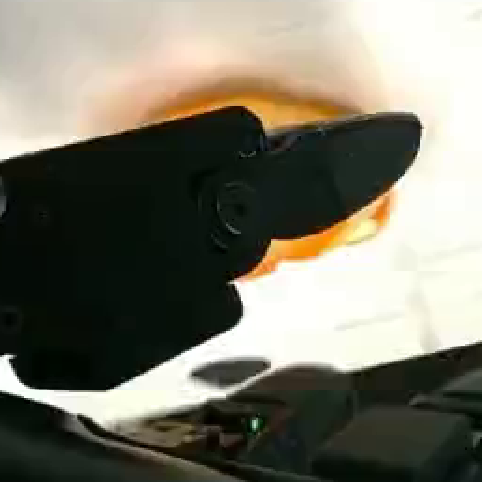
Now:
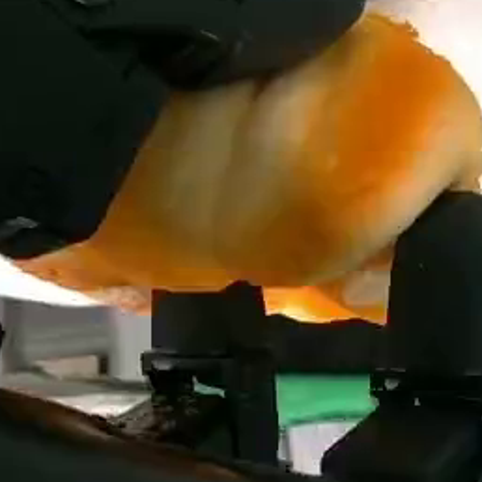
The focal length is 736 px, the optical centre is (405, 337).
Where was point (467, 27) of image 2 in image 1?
[417, 168]
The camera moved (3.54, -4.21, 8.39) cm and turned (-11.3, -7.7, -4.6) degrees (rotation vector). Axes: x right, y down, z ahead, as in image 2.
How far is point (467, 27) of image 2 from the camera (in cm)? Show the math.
Match in image 1: (417, 168)
Lens distortion: small
With the camera's turn undone = (417, 168) rotated by (11.3, 7.7, 4.6) degrees = (542, 8)
Disparity in x = 542 - 467 = 75 px
Pixels from centre = 542 - 405 = 137 px
Depth = (focal length * move right - pixels from centre * move ahead) / disparity = (736 * 3.54 - 137 * 8.39) / 75 = (2605.44 - 1149.43) / 75 = 1456.01 / 75 = 19.4 cm
